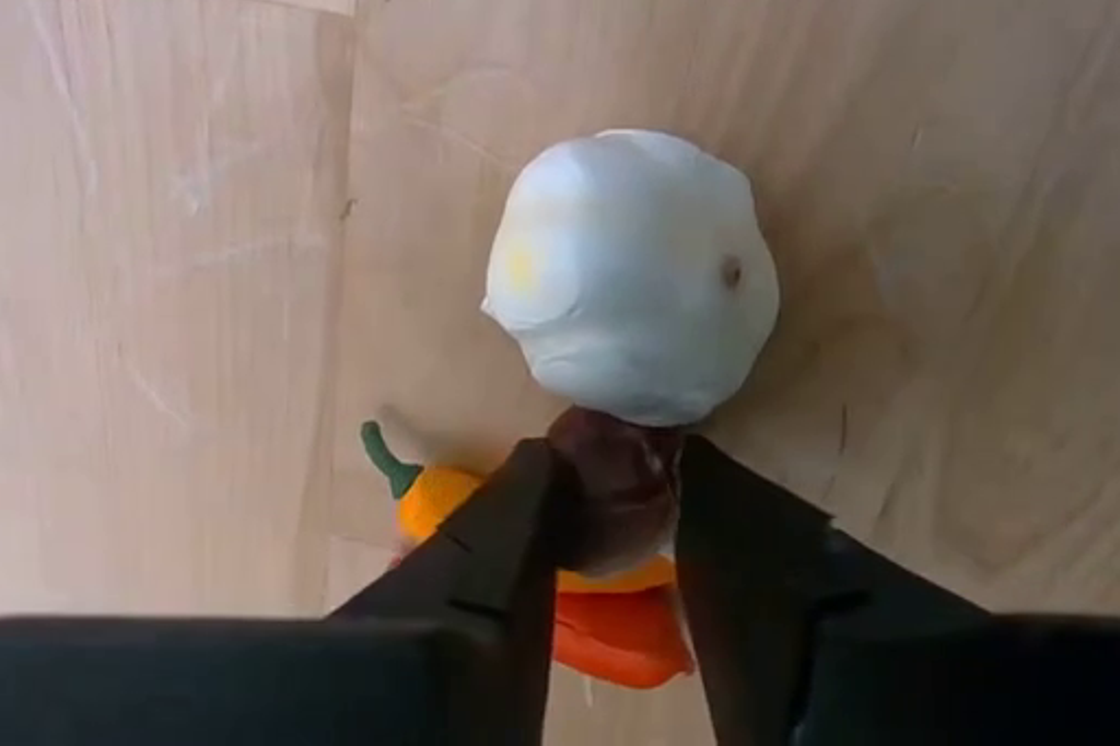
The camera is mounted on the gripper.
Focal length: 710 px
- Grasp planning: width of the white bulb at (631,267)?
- From the image, the width of the white bulb at (631,267) is estimated at 1.4 in.
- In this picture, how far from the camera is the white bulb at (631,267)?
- The range from the camera to the white bulb at (631,267) is 2.9 in.
